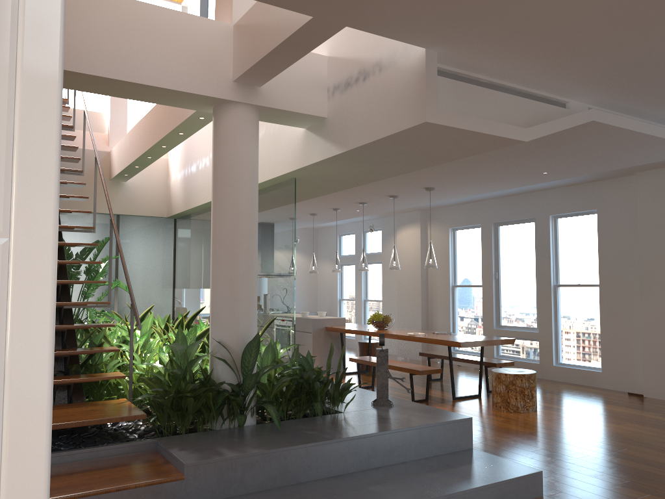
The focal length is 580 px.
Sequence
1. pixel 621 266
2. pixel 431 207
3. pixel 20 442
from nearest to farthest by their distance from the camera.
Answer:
1. pixel 20 442
2. pixel 621 266
3. pixel 431 207

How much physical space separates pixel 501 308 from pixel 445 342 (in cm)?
286

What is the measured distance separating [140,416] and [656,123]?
469 cm

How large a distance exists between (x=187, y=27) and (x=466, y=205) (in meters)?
6.72

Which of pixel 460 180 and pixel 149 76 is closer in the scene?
pixel 149 76

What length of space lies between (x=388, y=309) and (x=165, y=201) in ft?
17.0

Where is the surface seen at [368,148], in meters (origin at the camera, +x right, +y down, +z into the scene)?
(0.25, -0.71, 4.03)

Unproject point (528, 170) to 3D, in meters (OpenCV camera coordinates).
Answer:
(2.06, -0.83, 6.05)

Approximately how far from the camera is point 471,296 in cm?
961

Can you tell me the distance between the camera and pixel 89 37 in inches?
137

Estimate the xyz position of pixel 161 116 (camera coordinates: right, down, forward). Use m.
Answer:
(-1.63, -1.27, 5.50)

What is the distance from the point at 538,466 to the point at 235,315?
2.44m

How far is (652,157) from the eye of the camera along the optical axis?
5.45 metres

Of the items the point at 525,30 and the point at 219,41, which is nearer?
the point at 525,30

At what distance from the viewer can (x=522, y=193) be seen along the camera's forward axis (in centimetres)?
865

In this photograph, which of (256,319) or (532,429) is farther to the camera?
(532,429)

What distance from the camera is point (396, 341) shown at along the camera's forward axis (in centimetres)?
1114

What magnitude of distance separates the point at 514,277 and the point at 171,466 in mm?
6816

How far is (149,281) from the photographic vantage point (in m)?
7.88

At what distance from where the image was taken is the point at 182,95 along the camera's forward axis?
3.84 m

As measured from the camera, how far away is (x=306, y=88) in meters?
4.27

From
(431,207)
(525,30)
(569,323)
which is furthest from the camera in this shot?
(431,207)

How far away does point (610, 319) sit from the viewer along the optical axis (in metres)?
7.41
